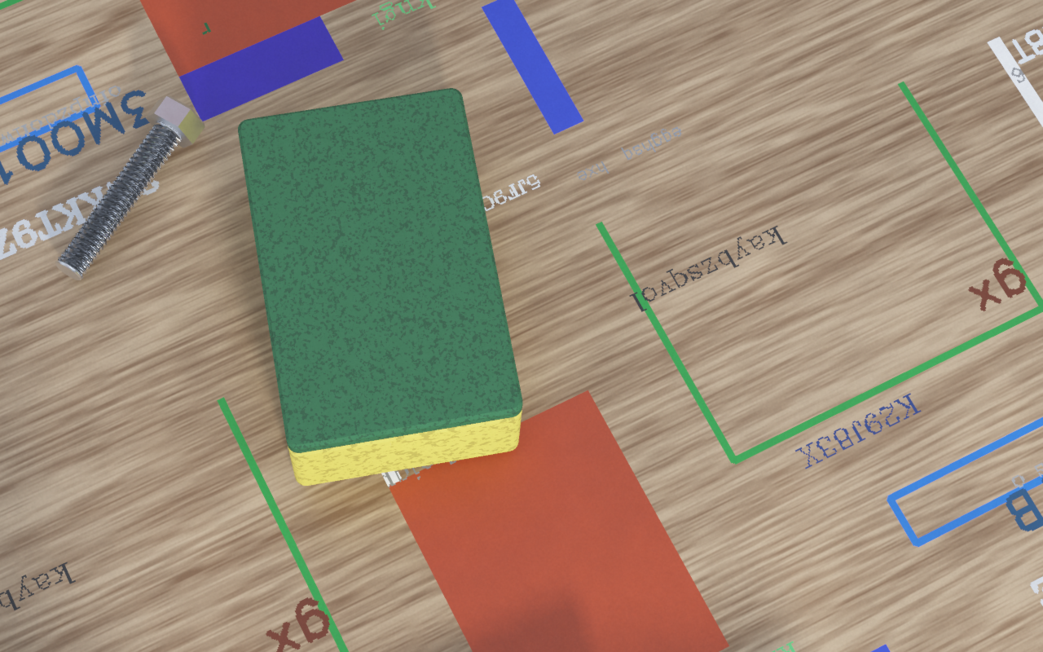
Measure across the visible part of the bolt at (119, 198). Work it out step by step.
Actual size ≈ 6.6 cm
Edge pixels: (65, 273), (187, 105)
Size in the image = √((187 − 65)² + (273 − 105)²) = 208 px
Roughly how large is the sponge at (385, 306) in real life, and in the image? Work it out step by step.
Actual size ≈ 11.2 cm
Edge pixels: (351, 103), (412, 467)
Size in the image = √((412 − 351)² + (467 − 103)²) = 369 px
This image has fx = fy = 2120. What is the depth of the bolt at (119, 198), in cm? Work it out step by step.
Distance from the camera = focal length × actual size ÷ size in the image = 2120 × 6.6 ÷ 208 = 67.3 cm
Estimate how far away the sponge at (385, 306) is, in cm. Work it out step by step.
Distance from the camera = focal length × actual size ÷ size in the image = 2120 × 11.2 ÷ 369 = 64.3 cm
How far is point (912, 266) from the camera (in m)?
0.67
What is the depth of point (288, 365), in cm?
61.3
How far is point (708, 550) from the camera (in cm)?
63.9
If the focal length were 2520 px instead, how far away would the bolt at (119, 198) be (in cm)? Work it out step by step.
Distance from the camera = focal length × actual size ÷ size in the image = 2520 × 6.6 ÷ 208 = 80.0 cm
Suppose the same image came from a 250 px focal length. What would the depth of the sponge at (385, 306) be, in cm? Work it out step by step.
Distance from the camera = focal length × actual size ÷ size in the image = 250 × 11.2 ÷ 369 = 7.6 cm
